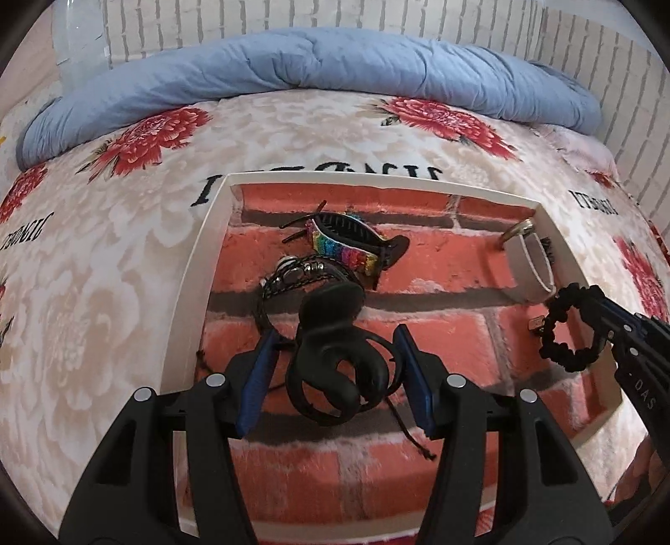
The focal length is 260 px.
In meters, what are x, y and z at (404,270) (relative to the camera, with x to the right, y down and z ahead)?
(0.051, 0.003, 0.187)

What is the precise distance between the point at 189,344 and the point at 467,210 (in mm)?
260

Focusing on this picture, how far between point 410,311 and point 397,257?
3.8 cm

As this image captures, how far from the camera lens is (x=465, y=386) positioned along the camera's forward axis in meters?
0.068

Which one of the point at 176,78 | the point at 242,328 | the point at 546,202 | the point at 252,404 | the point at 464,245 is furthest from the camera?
the point at 176,78

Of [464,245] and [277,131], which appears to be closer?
[464,245]

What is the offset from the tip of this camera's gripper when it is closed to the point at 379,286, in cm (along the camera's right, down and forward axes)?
(3.1, -2.2, 4.7)

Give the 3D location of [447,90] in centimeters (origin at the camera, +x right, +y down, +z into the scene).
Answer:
(25.9, -40.7, 45.4)

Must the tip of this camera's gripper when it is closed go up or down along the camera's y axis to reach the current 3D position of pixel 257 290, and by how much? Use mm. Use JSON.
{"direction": "up", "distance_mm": 19}

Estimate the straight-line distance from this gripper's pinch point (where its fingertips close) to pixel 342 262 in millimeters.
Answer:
56

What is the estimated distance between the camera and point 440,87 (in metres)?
0.452

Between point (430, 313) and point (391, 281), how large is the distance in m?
0.036

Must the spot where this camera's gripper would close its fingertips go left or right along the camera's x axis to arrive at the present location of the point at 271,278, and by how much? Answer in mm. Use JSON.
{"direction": "left", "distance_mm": 39}

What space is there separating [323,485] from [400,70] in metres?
0.649

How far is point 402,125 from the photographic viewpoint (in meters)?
0.366

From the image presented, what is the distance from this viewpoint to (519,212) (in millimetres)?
230

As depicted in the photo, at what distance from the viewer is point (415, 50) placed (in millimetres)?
438

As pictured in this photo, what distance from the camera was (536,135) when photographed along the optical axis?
50.7cm

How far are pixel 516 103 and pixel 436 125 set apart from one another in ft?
1.189

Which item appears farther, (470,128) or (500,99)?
(500,99)

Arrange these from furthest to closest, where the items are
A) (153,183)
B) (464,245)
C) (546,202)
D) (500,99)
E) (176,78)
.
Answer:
(500,99), (176,78), (546,202), (153,183), (464,245)

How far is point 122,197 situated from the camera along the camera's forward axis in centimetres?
22.6

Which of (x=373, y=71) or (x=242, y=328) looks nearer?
(x=242, y=328)

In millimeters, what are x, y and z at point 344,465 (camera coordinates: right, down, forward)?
(5, 105, 107)

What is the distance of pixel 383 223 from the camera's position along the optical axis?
21.5 centimetres

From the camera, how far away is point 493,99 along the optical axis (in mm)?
458

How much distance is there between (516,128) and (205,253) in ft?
2.555
